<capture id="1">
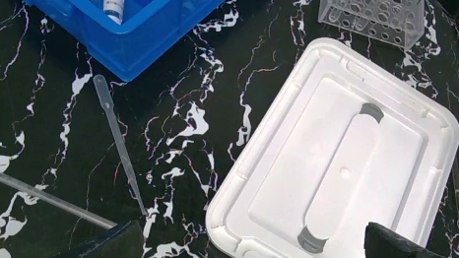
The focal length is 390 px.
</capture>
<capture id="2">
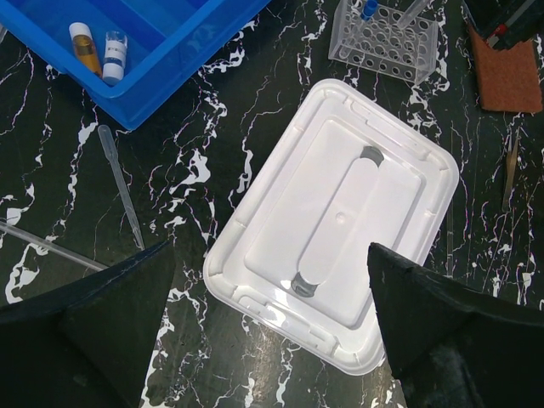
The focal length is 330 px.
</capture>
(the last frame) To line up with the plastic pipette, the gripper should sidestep left.
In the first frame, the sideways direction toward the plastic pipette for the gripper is left.
